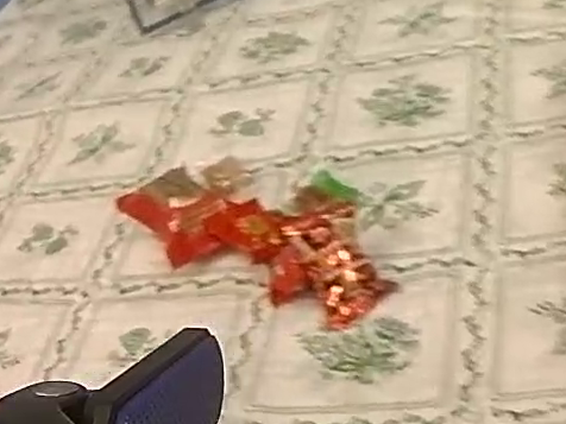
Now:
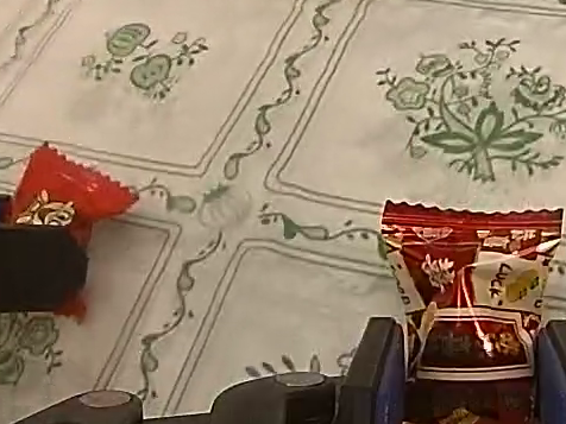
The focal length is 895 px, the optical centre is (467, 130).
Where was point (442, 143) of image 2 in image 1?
[340, 368]
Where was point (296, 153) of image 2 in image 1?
[257, 389]
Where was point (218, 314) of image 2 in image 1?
out of view
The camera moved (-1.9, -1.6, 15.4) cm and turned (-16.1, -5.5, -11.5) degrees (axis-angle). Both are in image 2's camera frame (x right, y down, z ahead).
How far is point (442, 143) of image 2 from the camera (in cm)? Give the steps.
In image 1: (340, 368)
Lens distortion: too large to triangulate
Depth by eye: about 21.1 cm
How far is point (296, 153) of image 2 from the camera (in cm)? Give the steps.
In image 1: (257, 389)
Lens distortion: too large to triangulate
Depth by eye: about 21.4 cm
